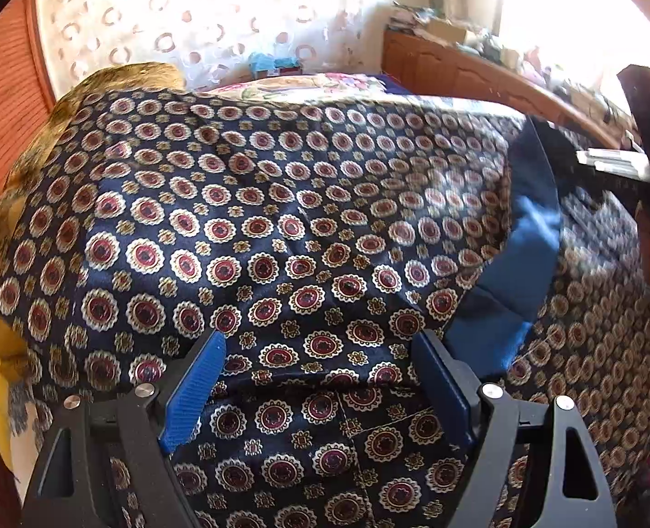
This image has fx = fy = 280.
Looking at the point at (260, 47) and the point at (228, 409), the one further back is the point at (260, 47).
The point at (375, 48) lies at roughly 166.1 cm from the camera.
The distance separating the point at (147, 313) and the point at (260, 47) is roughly 196.7 cm.
